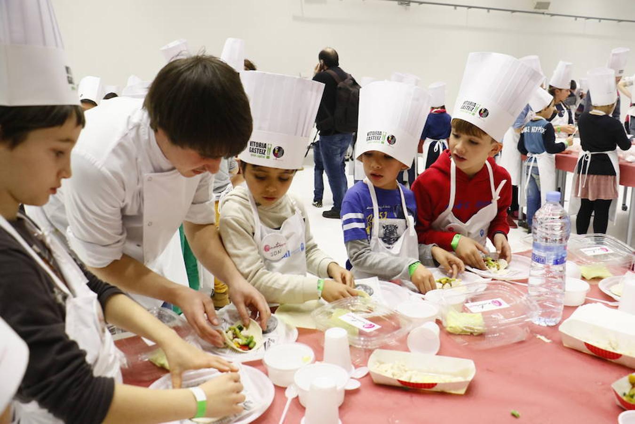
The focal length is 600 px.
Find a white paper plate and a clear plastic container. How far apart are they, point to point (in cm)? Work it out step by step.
White paper plate: at (257, 354), depth: about 132.9 cm
Clear plastic container: at (363, 322), depth: about 138.9 cm
Gap in the image plane: about 24.8 cm
Depth gap = 138.9 - 132.9 = 6.0 cm
Distance = sqrt(gap in the image plane^2 + depth gap^2) = sqrt(24.8^2 + 6.0^2) = 25.5 cm
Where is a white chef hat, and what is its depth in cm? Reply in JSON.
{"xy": [280, 118], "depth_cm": 163.2}
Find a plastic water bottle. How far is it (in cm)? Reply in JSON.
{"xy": [549, 260], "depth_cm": 152.2}
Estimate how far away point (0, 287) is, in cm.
89.2
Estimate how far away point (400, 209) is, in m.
1.921
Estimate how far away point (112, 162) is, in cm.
136.3
